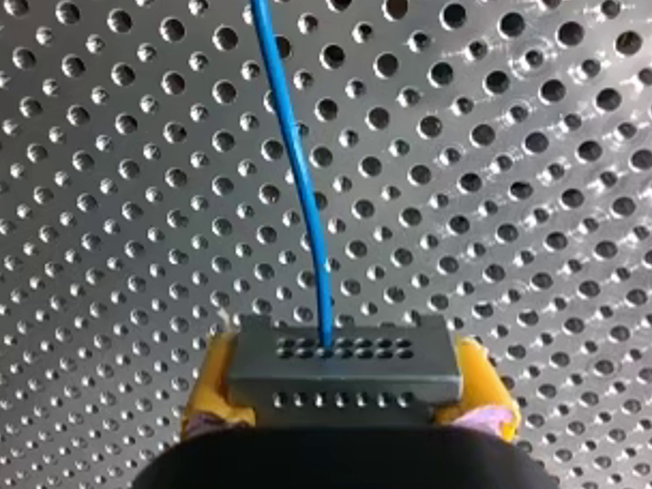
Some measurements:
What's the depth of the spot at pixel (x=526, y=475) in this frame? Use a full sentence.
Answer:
The spot at pixel (x=526, y=475) has a depth from the camera of 0.080 metres.
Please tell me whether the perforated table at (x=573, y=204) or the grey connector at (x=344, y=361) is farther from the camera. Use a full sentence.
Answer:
Of the pair the perforated table at (x=573, y=204) and the grey connector at (x=344, y=361), the one farther out is the perforated table.
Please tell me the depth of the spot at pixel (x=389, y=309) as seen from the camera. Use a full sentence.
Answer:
The picture puts the spot at pixel (x=389, y=309) at a depth of 0.296 metres.
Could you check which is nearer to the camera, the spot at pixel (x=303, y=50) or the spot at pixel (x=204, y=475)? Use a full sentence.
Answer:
Between the spot at pixel (x=303, y=50) and the spot at pixel (x=204, y=475), the one closer to the camera is the spot at pixel (x=204, y=475).
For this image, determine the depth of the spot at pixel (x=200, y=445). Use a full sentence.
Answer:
Looking through the camera, the spot at pixel (x=200, y=445) is about 0.085 metres away.
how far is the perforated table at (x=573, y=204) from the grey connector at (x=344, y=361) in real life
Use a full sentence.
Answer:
The perforated table at (x=573, y=204) lies at a distance from the grey connector at (x=344, y=361) of about 0.177 metres.
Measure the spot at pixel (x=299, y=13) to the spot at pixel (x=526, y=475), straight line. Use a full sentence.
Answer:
Measured in 3D, the distance from the spot at pixel (x=299, y=13) to the spot at pixel (x=526, y=475) is 0.193 metres.
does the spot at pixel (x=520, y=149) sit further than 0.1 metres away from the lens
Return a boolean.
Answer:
True
